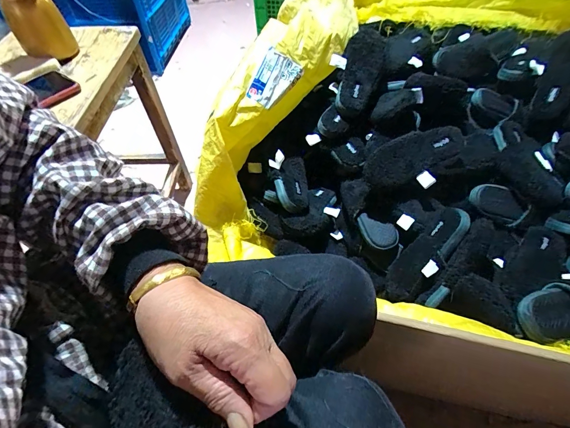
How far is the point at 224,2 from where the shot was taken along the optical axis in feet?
6.463

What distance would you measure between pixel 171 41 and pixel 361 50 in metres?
1.174

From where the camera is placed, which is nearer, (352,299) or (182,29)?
(352,299)

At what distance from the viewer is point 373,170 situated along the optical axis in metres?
0.703

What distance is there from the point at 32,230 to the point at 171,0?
1789 millimetres

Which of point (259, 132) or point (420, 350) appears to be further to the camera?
point (259, 132)

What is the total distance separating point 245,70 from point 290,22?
224mm

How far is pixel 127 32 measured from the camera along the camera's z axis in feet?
2.051

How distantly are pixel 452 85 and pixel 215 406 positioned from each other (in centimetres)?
85.2

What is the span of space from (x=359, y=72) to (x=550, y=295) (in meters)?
0.603

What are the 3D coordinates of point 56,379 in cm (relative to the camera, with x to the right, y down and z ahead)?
(-17.5, 12.7, 24.1)

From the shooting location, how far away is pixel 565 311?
492mm

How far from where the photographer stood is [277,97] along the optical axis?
71.0 centimetres

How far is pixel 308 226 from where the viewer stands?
72.1 cm

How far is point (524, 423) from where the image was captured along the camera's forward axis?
57.3 cm

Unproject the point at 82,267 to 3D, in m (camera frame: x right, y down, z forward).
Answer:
(-0.141, 0.037, 0.219)

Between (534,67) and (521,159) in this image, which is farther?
(534,67)

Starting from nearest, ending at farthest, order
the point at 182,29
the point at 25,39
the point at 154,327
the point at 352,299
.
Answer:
the point at 154,327 → the point at 352,299 → the point at 25,39 → the point at 182,29

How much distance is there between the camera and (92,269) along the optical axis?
0.214 meters

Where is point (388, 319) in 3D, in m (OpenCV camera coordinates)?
(0.139, 0.141, 0.421)

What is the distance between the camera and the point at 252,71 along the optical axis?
0.672m

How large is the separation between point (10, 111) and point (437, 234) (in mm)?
639

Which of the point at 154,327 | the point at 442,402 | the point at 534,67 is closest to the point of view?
the point at 154,327
